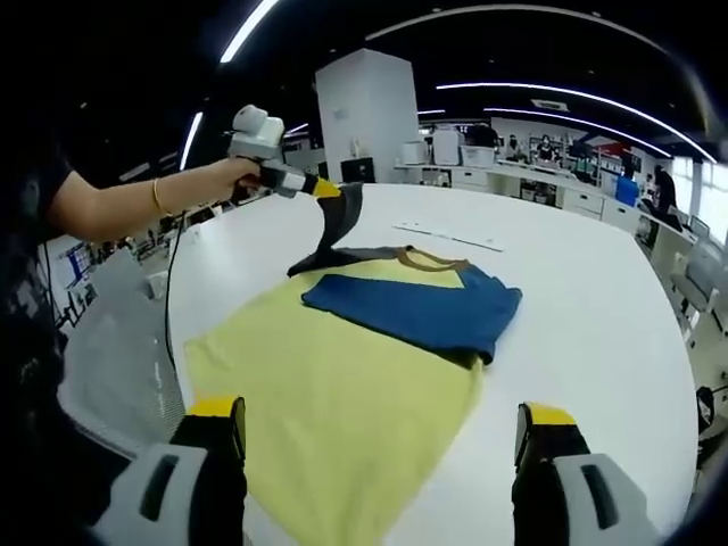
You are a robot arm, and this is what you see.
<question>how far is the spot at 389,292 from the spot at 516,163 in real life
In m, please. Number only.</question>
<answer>5.019</answer>
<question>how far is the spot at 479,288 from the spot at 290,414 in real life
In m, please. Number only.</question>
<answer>0.300</answer>
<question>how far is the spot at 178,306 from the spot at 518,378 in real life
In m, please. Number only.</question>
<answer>0.634</answer>
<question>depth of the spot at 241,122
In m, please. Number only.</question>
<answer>0.215</answer>
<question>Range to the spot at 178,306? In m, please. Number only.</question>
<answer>0.409</answer>
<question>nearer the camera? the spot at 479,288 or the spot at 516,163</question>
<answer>spot at 479,288</answer>
